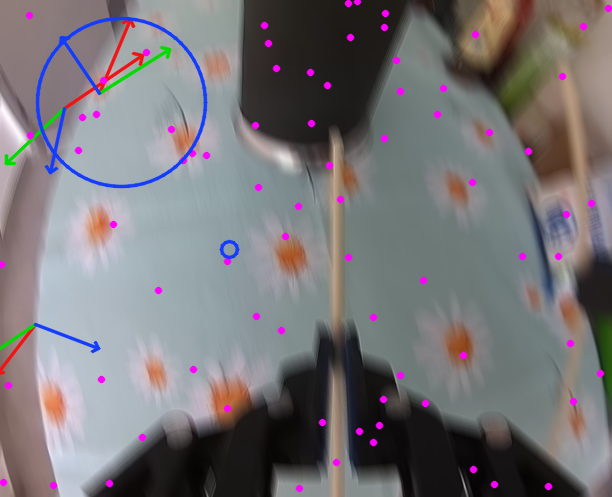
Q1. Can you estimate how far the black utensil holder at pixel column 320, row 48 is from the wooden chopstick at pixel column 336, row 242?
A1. 4.3 inches.

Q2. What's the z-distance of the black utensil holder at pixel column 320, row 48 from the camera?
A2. 6.1 inches.

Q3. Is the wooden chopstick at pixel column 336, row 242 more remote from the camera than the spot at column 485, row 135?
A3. No.

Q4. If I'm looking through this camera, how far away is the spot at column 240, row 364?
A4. 7.2 inches.

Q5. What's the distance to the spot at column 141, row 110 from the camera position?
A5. 10.0 inches.

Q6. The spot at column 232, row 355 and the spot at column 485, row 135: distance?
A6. 12.5 inches.

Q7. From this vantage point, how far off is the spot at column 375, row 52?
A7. 6.5 inches.

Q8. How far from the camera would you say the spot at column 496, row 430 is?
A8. 2.3 inches.

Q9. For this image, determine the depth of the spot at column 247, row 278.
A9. 8.1 inches.

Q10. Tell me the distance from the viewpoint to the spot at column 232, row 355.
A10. 7.3 inches.

